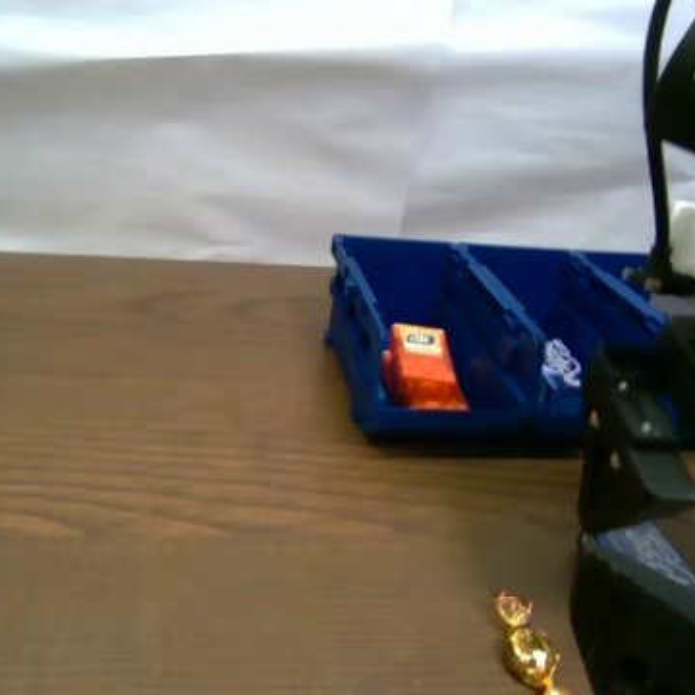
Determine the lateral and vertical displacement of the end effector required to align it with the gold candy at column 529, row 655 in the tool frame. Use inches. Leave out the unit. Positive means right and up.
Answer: [+4.3, -6.3]
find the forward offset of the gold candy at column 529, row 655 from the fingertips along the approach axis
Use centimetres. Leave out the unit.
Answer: 11.5
